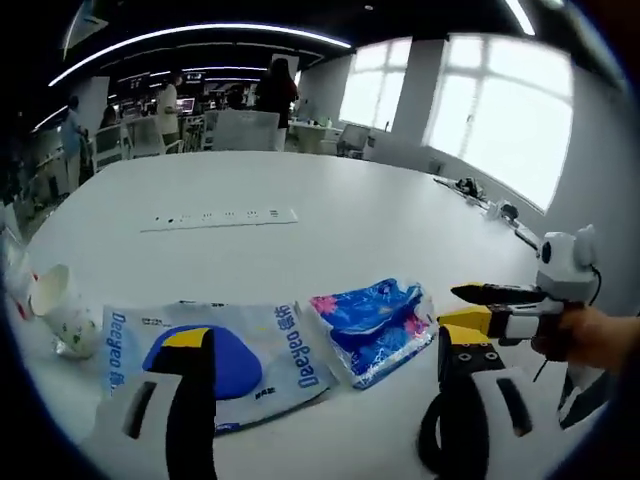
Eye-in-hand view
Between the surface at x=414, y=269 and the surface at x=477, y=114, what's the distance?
242 centimeters.
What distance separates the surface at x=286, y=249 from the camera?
31 centimeters.
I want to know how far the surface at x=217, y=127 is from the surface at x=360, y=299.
149 centimeters.
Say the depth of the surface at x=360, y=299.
24 centimeters.
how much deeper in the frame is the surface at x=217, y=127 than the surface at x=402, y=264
84 centimeters.
